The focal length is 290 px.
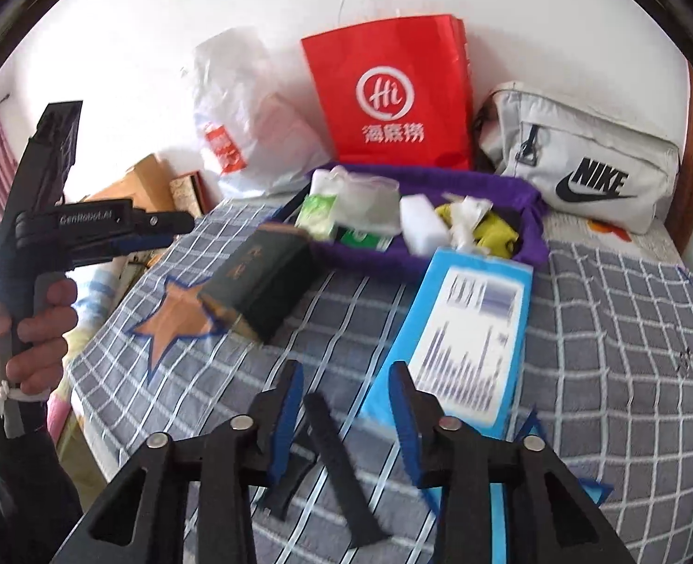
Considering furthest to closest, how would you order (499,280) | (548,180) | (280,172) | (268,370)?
1. (280,172)
2. (548,180)
3. (268,370)
4. (499,280)

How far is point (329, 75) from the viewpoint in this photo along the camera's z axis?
359mm

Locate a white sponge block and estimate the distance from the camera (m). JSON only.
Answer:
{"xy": [422, 223], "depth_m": 0.283}

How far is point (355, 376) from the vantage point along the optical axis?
23.8 centimetres

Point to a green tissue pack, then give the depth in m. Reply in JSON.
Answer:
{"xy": [317, 212], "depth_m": 0.363}

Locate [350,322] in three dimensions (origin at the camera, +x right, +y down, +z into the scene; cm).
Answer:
(0.4, 4.0, 28.0)

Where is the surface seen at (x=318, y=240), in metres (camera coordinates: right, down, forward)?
(-0.034, -0.052, 0.351)

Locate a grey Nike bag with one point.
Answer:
(587, 165)

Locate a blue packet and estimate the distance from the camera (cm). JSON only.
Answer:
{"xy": [470, 333], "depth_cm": 17.8}

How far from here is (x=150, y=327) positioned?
0.344m

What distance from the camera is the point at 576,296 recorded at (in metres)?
0.228

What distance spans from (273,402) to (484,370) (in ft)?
0.439

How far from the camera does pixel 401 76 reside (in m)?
0.320

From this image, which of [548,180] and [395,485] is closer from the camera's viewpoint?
[395,485]

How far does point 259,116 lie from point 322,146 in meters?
0.135

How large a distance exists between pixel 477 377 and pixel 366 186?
30.4 cm

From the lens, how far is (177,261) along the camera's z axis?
446 millimetres

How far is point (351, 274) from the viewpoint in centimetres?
32.9

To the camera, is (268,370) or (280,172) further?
(280,172)

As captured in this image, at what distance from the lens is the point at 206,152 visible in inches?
19.21

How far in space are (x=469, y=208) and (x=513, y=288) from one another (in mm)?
138

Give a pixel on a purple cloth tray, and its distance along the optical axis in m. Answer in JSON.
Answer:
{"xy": [533, 202], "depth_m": 0.299}

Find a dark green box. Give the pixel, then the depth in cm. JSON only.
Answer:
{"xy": [261, 286], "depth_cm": 26.2}
